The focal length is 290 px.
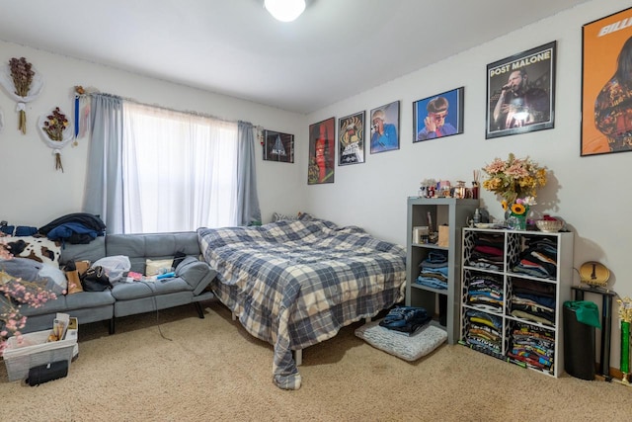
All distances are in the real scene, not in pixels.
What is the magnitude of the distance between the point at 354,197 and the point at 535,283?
2.21 metres

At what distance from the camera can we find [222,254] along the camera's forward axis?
310 centimetres

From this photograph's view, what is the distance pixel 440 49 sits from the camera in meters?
2.80

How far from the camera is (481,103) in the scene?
8.90 feet

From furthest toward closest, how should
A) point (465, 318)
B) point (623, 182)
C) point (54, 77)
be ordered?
point (54, 77) → point (465, 318) → point (623, 182)

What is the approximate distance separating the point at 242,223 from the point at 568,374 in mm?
3595

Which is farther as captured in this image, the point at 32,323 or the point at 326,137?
the point at 326,137

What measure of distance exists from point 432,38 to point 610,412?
2900mm

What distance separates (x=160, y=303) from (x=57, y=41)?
2596 mm

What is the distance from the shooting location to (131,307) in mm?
2562

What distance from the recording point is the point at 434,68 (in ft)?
10.0

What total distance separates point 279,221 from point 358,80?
2070mm

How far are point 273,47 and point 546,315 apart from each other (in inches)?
123

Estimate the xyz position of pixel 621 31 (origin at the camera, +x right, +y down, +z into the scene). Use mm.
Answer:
(2063, -1213, 1990)

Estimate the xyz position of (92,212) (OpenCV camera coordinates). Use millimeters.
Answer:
(-2337, 21, 3080)

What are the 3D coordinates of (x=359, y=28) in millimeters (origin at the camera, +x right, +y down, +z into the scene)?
(364, -1514, 2443)

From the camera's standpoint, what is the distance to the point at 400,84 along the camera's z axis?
3.38 metres

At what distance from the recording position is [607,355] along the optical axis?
1.99 meters

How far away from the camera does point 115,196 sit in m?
3.21

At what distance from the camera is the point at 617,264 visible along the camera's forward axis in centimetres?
201

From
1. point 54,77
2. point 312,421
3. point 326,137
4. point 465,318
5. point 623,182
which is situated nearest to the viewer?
point 312,421

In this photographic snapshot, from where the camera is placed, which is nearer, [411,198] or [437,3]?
[437,3]
